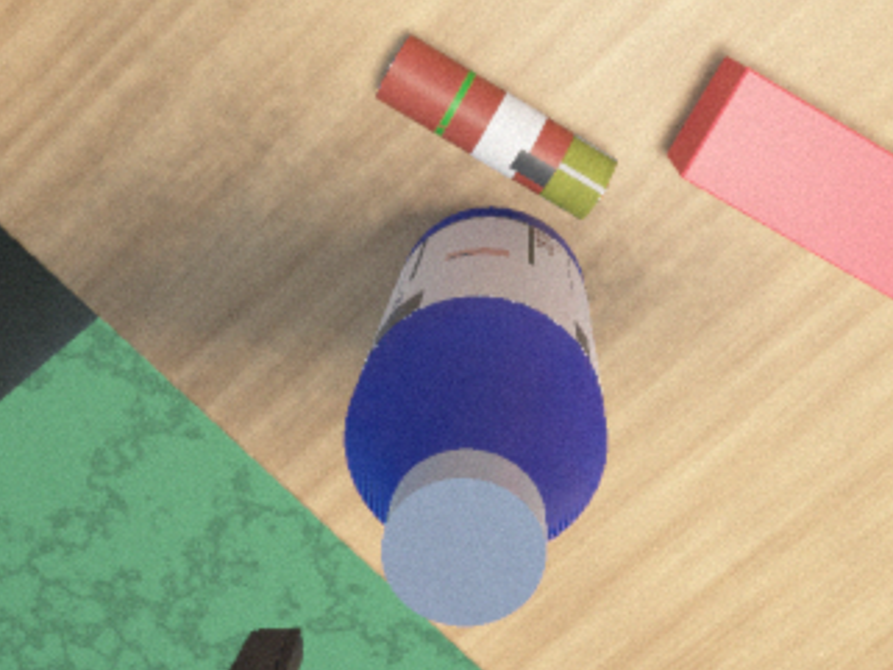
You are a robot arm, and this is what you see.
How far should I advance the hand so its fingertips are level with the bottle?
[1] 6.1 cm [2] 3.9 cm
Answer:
1
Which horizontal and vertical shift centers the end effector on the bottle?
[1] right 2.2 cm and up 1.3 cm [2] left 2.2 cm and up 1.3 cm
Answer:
2
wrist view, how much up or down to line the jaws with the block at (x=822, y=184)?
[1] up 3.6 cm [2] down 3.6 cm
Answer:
1
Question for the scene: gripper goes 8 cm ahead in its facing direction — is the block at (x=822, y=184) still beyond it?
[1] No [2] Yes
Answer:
2
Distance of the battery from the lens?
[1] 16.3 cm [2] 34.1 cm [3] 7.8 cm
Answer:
2
